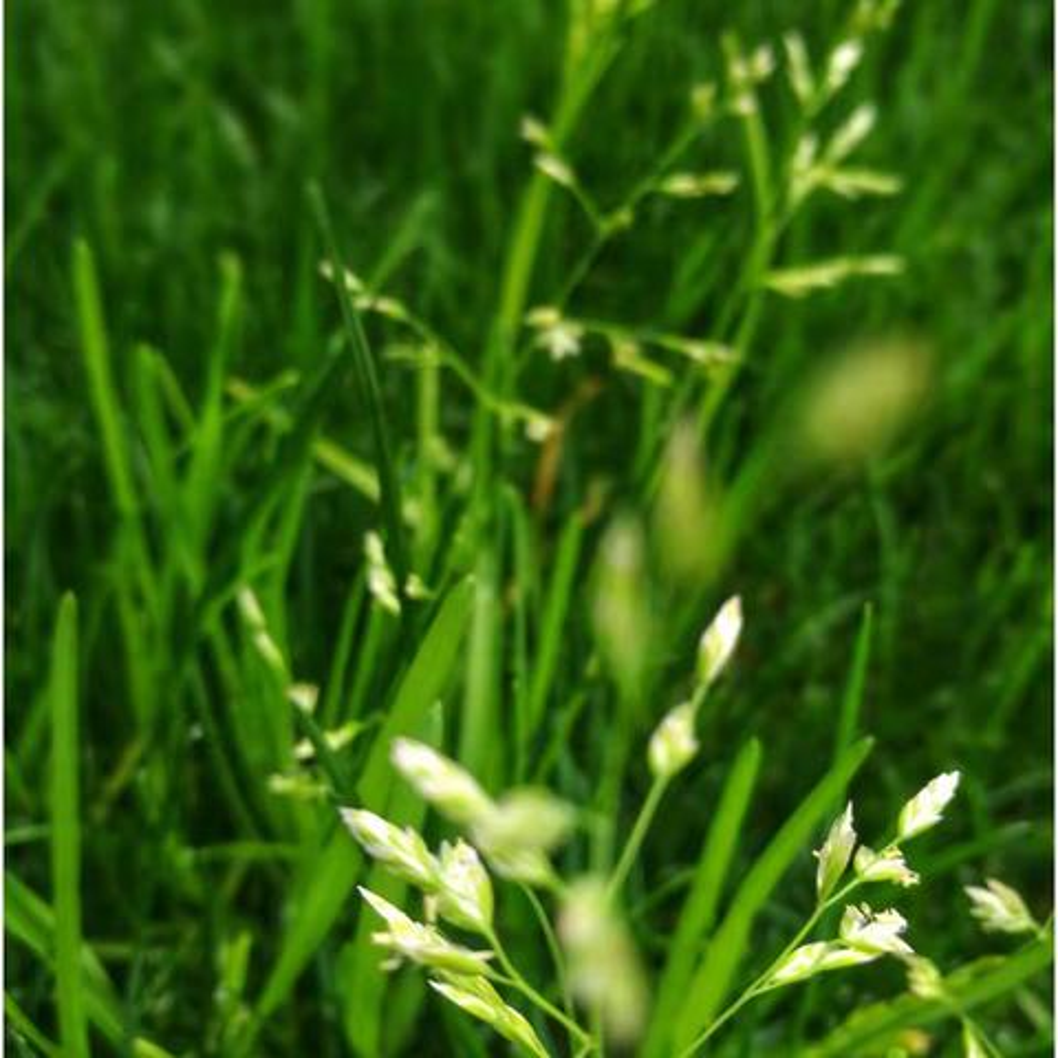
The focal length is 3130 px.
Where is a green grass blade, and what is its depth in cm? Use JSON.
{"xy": [371, 790], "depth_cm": 17.7}
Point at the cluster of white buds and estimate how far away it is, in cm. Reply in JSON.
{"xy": [486, 816], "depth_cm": 11.8}
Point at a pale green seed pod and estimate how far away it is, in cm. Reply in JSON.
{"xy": [816, 962], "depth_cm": 13.9}
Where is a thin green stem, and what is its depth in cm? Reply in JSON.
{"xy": [638, 836], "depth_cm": 13.6}
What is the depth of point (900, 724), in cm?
22.5
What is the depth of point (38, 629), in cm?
22.1
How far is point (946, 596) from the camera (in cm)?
24.2
